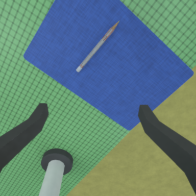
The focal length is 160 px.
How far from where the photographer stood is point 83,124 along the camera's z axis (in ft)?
1.335

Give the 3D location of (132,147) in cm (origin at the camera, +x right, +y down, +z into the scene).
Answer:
(29.8, 42.3, 137.7)

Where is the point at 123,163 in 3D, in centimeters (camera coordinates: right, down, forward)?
(23.4, 60.1, 146.5)

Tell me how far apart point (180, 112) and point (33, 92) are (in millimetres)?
1168

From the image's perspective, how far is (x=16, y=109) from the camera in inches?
15.02

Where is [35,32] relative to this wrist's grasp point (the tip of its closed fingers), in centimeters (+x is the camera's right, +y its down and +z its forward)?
(-11.8, -13.9, 15.3)

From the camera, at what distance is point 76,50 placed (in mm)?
321

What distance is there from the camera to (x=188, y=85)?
112.8 centimetres

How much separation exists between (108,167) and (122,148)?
0.262 meters

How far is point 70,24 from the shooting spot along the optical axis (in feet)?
0.981

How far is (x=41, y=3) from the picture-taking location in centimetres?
28.3

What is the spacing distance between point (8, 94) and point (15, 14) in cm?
17.4

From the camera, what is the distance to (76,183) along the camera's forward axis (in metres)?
0.511

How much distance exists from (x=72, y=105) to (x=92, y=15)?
0.654 feet

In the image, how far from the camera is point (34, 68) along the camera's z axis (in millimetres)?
337

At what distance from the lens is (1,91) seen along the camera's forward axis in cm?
35.8

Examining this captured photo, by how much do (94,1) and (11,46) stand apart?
0.186 m

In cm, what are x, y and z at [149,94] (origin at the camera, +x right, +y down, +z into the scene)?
(11.8, -0.8, 37.1)

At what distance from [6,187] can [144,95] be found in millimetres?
537
